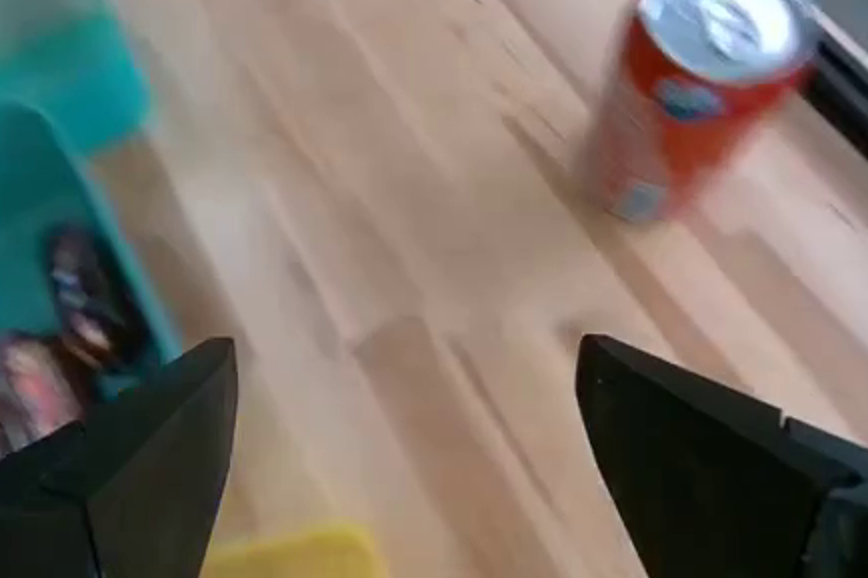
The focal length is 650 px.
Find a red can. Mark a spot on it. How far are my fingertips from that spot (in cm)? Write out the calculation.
Where the fingertips would meet: pixel (417, 363), depth ≈ 10.9 cm
Red can: pixel (723, 35), depth ≈ 22.5 cm
Forward = object depth - fingertip depth = 22.5 - 10.9 = 11.6 cm
Right of the fingertips ≈ 11.8 cm
Down from the fingertips ≈ -9.5 cm
Total distance = √(forward² + right² + down²) = √(11.6² + 11.8² + (-9.5)²) = 19.1 cm
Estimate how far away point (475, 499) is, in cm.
29.8
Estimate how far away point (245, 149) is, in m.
0.38
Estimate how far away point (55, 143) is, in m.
0.32
